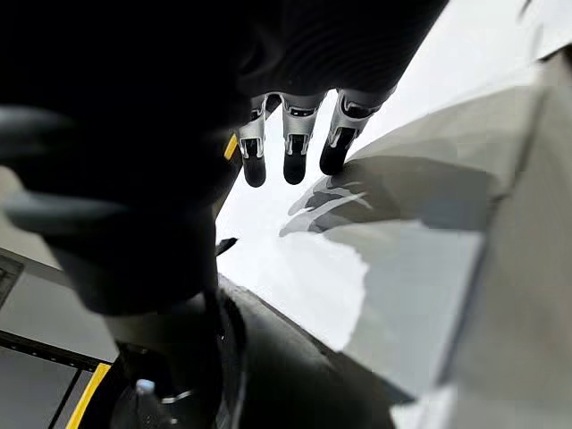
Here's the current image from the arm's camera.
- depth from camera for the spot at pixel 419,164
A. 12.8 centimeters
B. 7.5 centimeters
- A.
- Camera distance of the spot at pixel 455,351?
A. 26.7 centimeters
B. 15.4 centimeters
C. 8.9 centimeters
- C.
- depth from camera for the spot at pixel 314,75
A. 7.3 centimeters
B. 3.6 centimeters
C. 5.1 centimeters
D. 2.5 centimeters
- A.
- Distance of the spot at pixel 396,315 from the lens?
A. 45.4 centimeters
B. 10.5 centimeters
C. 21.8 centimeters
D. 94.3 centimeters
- B.
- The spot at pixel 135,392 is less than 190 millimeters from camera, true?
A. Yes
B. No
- A.
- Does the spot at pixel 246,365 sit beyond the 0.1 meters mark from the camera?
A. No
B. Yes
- A.
